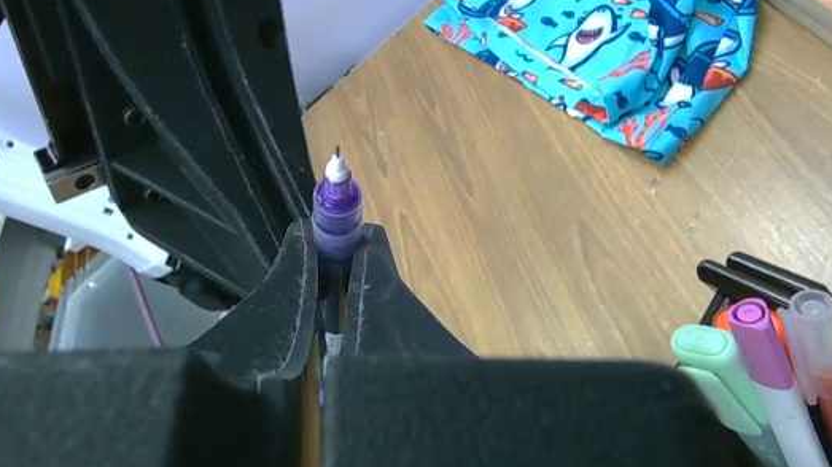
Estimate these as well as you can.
distance, fingertips to the pen located at (765,358) (m) = 0.14
